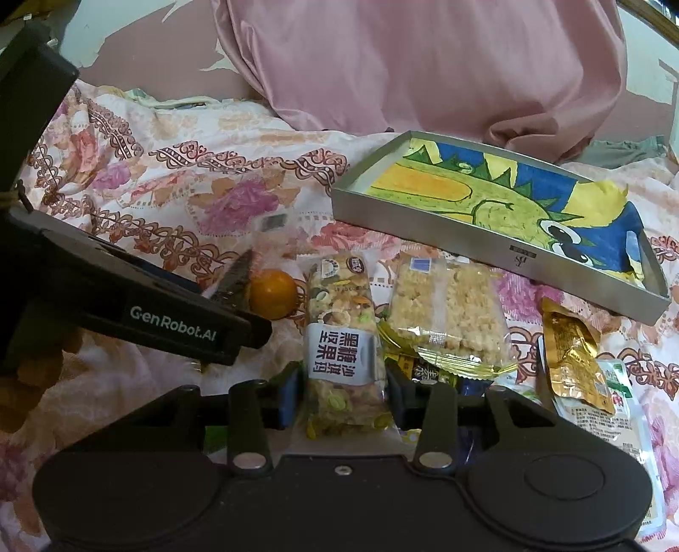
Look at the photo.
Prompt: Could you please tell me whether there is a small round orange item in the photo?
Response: Yes, there is a small round orange item near the black gripper on the left.

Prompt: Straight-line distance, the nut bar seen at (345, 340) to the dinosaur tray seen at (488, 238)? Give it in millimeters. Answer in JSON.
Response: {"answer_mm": 174}

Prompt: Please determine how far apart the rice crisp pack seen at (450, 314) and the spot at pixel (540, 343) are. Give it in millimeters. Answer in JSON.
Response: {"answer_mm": 85}

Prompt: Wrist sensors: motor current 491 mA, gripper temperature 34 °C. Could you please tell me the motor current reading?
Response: 491 mA.

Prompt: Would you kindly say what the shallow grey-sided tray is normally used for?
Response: It is normally used for holding or carrying small items.

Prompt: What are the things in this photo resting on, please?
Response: A floral-patterned fabric cover.

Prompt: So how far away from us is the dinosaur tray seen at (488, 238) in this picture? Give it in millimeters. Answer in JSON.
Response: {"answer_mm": 244}

